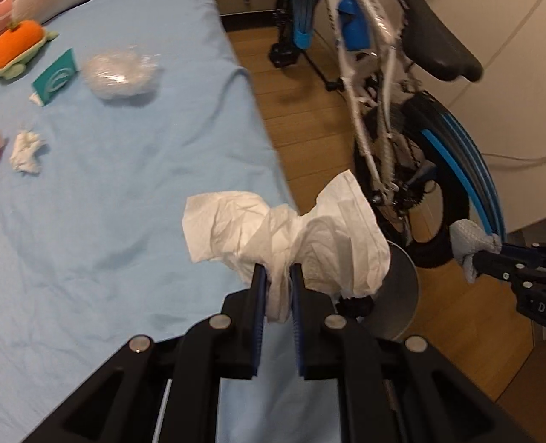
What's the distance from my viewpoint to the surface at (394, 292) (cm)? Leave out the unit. 57.7
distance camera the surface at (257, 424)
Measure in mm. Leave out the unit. 204
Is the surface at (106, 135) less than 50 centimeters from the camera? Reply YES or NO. YES.
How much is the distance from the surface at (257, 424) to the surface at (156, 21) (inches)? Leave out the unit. 24.7
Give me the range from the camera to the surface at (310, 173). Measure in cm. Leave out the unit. 83.9
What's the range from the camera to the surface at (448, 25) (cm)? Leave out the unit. 43.5
